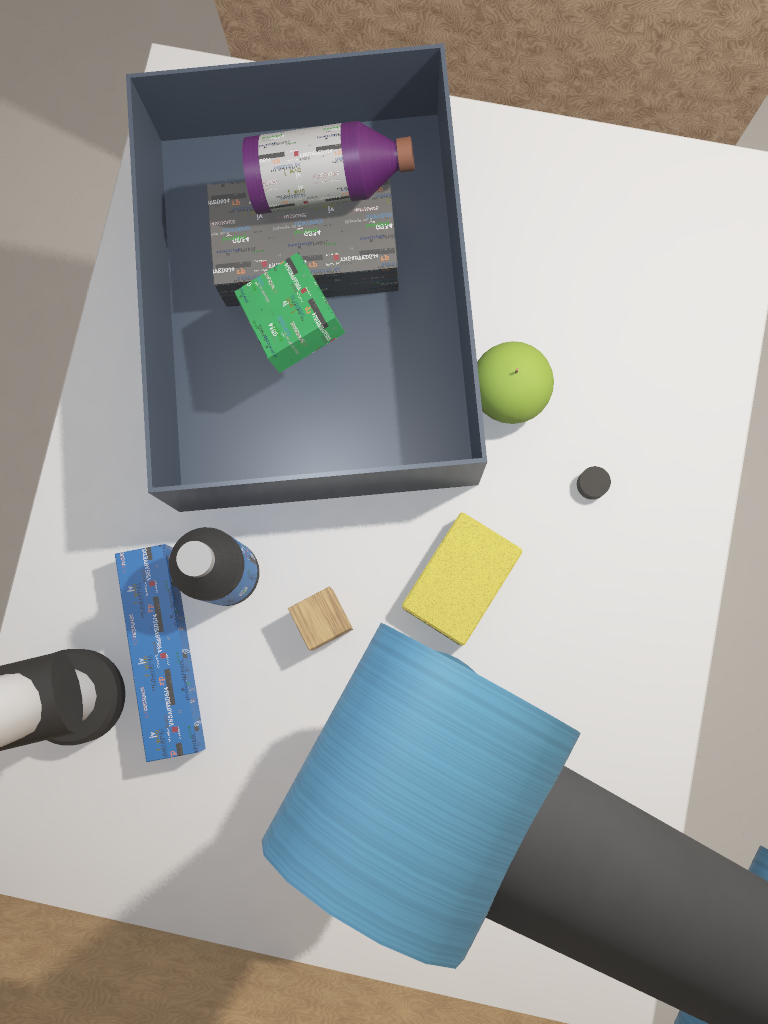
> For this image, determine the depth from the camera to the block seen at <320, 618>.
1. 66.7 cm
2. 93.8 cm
2
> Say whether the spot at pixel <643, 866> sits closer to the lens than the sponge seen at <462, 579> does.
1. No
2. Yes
2
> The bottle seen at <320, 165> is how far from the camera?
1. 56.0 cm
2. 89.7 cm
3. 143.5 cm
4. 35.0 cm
2
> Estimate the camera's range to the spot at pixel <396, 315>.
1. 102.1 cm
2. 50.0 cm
1
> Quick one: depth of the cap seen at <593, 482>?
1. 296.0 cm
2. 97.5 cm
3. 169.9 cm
2
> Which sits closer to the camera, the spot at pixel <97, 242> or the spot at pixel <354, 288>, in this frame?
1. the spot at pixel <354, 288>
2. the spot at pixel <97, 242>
1
